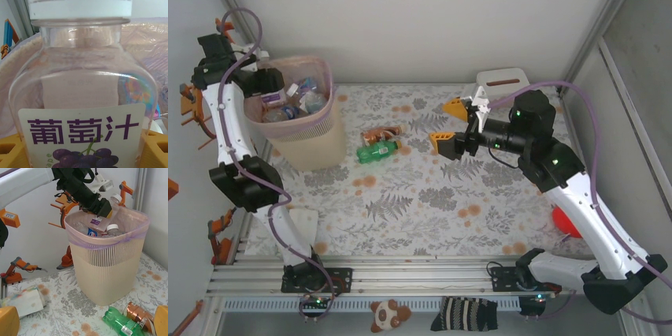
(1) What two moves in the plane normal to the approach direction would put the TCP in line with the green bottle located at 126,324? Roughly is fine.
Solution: right 120 mm, then down 331 mm
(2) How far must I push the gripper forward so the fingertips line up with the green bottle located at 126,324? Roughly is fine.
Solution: 274 mm
